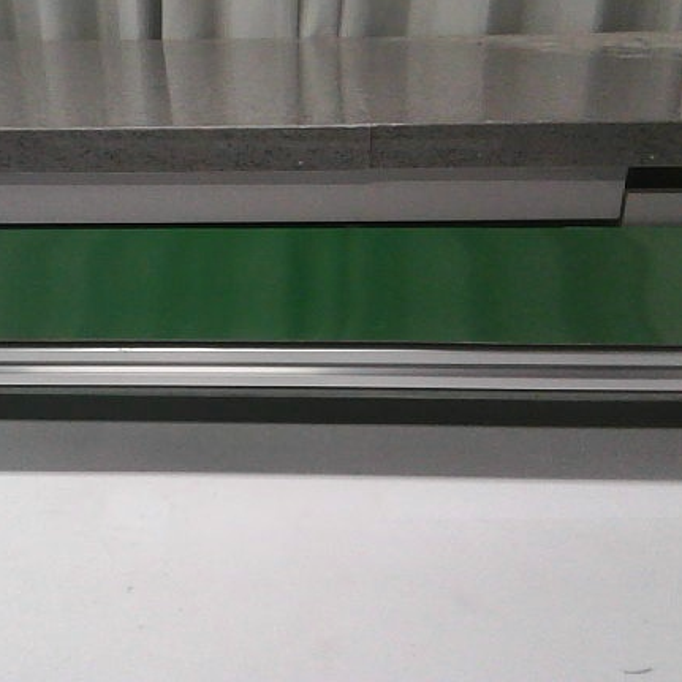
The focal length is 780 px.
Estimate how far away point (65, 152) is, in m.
0.657
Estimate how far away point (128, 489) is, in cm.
36.8
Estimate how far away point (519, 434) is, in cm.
40.2
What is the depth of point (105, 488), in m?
0.368
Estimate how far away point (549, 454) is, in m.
0.384
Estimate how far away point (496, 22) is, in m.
1.236
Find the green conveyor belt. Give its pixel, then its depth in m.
(659, 287), 0.398 m
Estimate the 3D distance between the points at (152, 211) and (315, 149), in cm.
15.7
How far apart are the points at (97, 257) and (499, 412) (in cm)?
24.1
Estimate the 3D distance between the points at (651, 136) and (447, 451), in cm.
39.2
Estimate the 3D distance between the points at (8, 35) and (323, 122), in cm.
87.1
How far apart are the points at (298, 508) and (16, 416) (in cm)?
16.9
